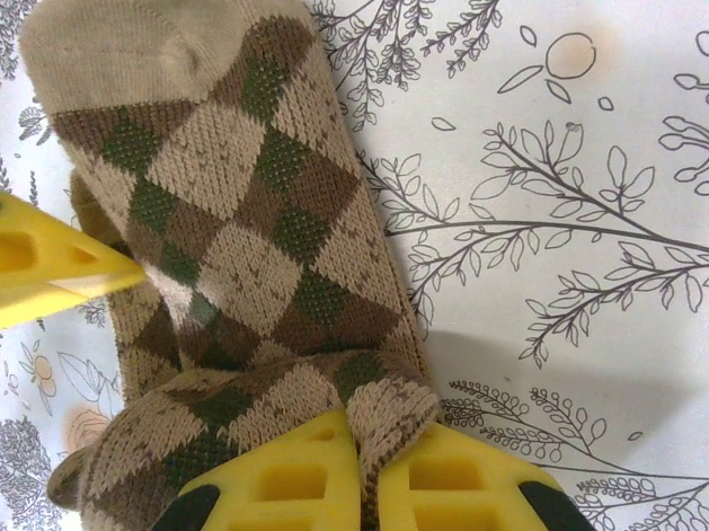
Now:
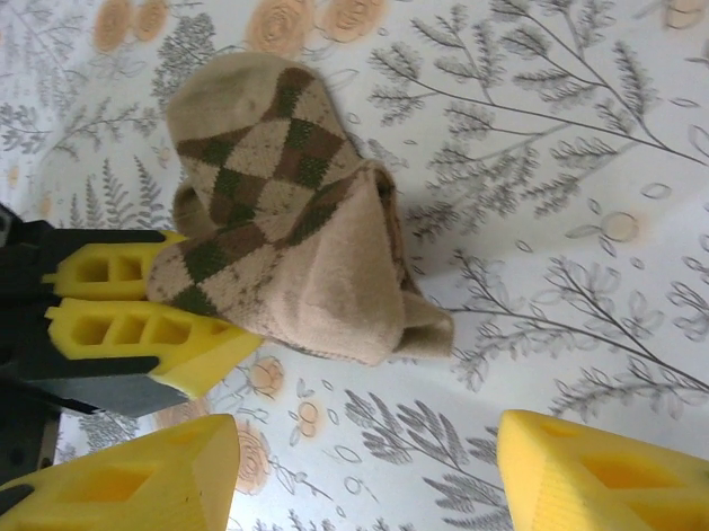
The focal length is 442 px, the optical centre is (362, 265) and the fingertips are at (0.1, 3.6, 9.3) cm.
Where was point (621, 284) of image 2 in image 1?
[587, 141]
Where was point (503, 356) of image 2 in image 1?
[448, 284]
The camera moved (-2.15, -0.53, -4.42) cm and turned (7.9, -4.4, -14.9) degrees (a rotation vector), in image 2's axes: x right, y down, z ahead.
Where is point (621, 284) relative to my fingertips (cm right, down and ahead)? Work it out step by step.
Same point in image 1: (587, 141)
Lens distortion: small
Corrected for the turn = (587, 141) rotated by (-7.9, 4.4, 14.9) degrees = (644, 267)
Shift in x = 644 - 621 = 23 px
Pixels from centre = 644 - 362 = 282 px
Depth = (focal length * move right - pixels from centre * move ahead) / shift = (442 * (-2.15) - 282 * (-4.42)) / 23 = (-950.3 - (-1246.44)) / 23 = 296.14 / 23 = 12.9 cm
Right of the camera = (x - centre x) * depth / focal length = (621 - 362) * 12.9 / 442 = 7.6 cm
Down from the camera = (y - centre y) * depth / focal length = (284 - 265) * 12.9 / 442 = 0.6 cm
From the fingertips = (right, down, depth) - fingertips = (7.6, 0.6, 12.9) - (0.1, 3.6, 9.3) = (7.5, -3.0, 3.6) cm
Would closing now pinch that exact spot? no
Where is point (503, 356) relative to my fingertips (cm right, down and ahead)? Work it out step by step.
Same point in image 1: (448, 284)
Lens distortion: small
Corrected for the turn = (448, 284) rotated by (-7.9, 4.4, 14.9) degrees = (469, 373)
Shift in x = 469 - 503 = -34 px
Pixels from centre = 469 - 362 = 107 px
Depth = (focal length * move right - pixels from centre * move ahead) / shift = (442 * (-2.15) - 107 * (-4.42)) / (-34) = (-950.3 - (-472.94)) / (-34) = -477.36 / (-34) = 14.0 cm
Right of the camera = (x - centre x) * depth / focal length = (503 - 362) * 14.0 / 442 = 4.5 cm
Down from the camera = (y - centre y) * depth / focal length = (356 - 265) * 14.0 / 442 = 2.9 cm
From the fingertips = (right, down, depth) - fingertips = (4.5, 2.9, 14.0) - (0.1, 3.6, 9.3) = (4.4, -0.7, 4.7) cm
Would closing now pinch that exact spot? no
